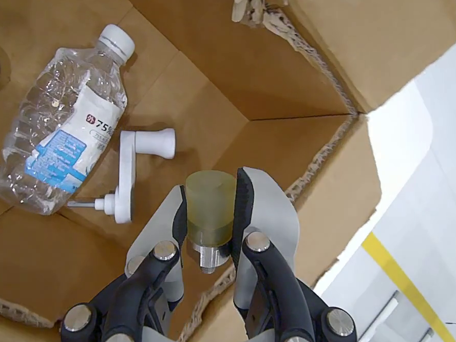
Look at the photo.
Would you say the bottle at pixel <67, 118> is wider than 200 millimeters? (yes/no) no
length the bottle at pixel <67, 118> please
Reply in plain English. 182 millimeters or so.
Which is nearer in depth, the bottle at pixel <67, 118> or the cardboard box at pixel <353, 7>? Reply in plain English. Going with the cardboard box.
